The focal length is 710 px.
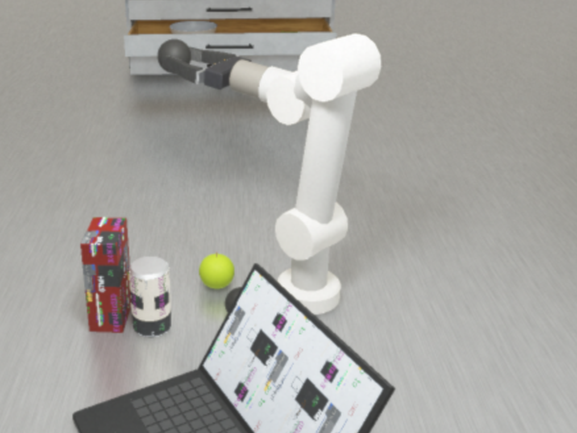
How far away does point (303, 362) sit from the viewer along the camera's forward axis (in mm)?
954

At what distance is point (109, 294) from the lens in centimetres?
114.5

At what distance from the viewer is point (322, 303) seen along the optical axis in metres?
1.247

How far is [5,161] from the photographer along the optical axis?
1.789 m

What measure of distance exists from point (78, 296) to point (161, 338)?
0.664 ft

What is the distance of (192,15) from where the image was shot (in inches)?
95.20

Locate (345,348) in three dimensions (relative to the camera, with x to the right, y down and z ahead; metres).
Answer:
(0.069, 0.163, 0.913)

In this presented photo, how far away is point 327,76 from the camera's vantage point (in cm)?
103.7

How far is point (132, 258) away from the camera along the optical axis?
4.566 feet

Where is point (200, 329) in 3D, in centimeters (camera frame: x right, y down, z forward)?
(-14.9, 19.2, 120.4)

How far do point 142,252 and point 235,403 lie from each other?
1.602 ft

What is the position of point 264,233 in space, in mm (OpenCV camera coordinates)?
(-52, 36, 1503)

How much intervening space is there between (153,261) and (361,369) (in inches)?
16.72

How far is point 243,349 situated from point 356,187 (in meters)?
0.759

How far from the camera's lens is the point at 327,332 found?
37.02 inches

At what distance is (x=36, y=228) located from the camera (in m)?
1.482
